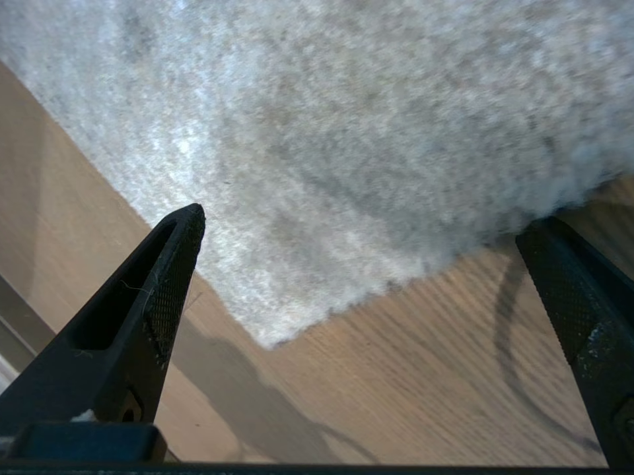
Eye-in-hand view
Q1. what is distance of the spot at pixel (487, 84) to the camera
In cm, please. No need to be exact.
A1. 12

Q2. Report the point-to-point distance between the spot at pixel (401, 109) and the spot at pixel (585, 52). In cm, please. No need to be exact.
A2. 5

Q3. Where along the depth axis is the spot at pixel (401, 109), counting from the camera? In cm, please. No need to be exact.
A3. 14

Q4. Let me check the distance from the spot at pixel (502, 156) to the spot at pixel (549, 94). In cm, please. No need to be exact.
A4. 2

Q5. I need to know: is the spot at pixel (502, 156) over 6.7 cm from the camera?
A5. Yes

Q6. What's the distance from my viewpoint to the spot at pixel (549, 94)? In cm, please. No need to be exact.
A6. 12

